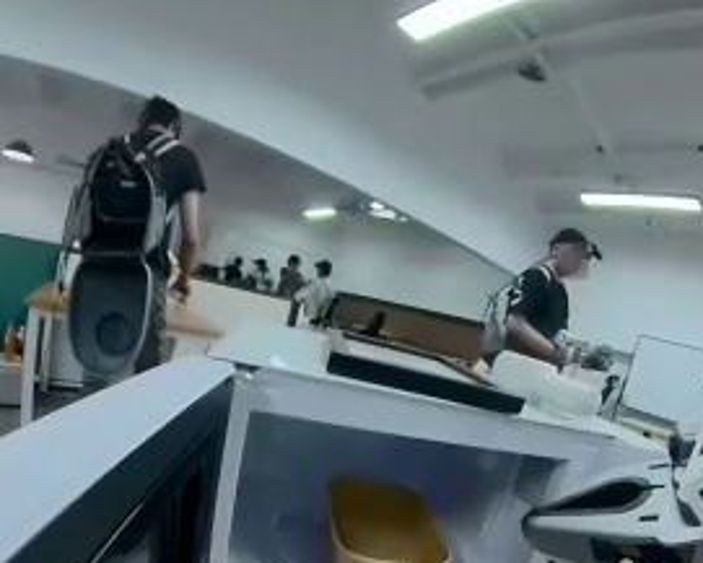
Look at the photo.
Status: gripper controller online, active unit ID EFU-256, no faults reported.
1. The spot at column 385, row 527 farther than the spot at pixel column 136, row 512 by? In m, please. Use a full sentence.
The offset in depth of the spot at column 385, row 527 relative to the spot at pixel column 136, row 512 is 0.292 m.
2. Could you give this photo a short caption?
People in a bright, white-walled workspace
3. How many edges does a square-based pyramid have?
A square-based pyramid has eight edges.
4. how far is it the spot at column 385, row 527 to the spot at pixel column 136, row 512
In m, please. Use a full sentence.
The distance from the spot at column 385, row 527 to the spot at pixel column 136, row 512 is 0.379 m.
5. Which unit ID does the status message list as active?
EFU-256
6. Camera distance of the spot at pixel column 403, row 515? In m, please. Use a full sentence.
The distance from the camera to the spot at pixel column 403, row 515 is 0.408 m.
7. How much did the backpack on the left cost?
I can't tell what the backpack cost from a photo.
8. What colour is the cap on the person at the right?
The cap is black.
